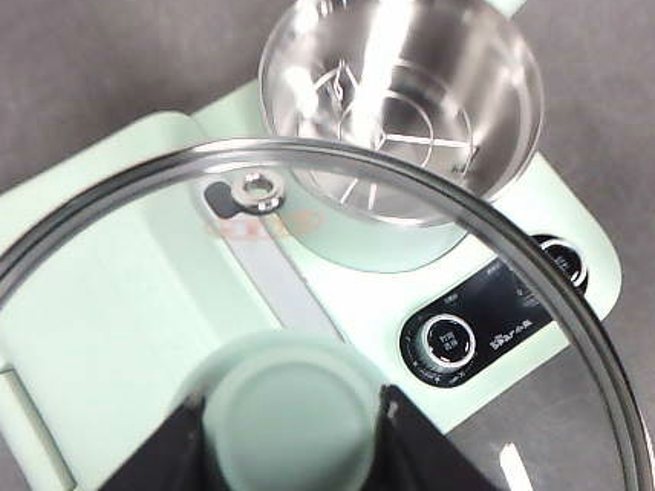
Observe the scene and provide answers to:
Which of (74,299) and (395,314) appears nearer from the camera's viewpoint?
(74,299)

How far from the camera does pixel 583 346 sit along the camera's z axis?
0.525ft

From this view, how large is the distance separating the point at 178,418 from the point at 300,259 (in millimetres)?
326

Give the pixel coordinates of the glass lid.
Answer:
(100, 208)

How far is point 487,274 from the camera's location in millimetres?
440

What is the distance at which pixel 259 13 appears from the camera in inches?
21.98

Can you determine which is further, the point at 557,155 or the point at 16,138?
the point at 557,155

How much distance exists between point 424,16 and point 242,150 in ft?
0.922

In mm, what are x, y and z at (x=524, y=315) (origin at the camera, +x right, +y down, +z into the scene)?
(120, 43, 434)

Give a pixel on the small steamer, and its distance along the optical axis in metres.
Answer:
(403,92), 0.442 metres

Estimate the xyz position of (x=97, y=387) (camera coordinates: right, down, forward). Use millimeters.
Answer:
(-124, 77, 369)

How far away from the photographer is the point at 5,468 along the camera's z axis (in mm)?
434

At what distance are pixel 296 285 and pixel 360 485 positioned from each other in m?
0.253

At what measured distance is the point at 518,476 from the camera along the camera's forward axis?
0.461 m

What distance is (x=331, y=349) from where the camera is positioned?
0.117m

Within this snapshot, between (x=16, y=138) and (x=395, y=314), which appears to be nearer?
(x=395, y=314)

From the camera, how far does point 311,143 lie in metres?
0.173

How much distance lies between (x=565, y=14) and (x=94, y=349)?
1.494 ft

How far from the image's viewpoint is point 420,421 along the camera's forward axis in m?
0.107
